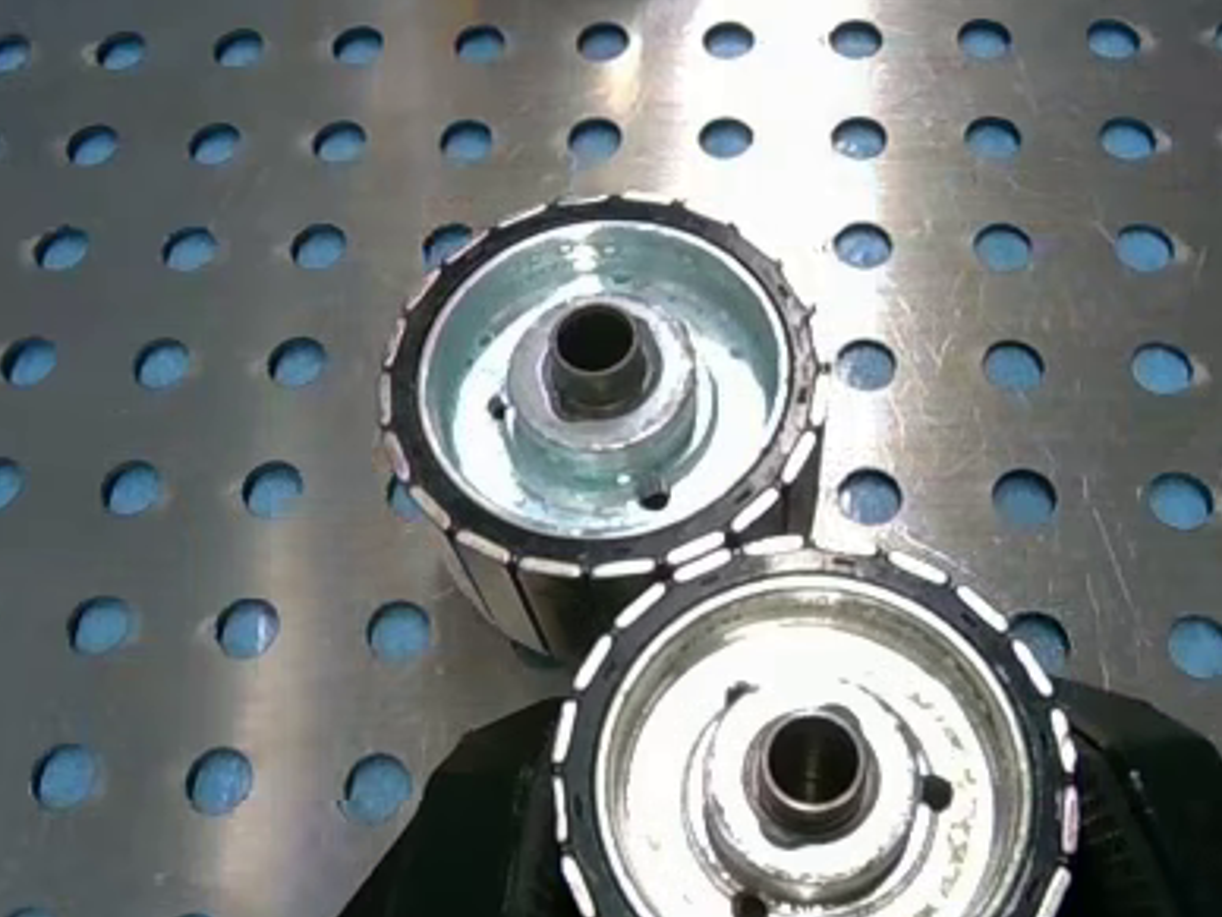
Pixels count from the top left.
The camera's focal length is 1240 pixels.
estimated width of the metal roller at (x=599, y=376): 0.036 m
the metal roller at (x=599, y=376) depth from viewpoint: 0.101 m
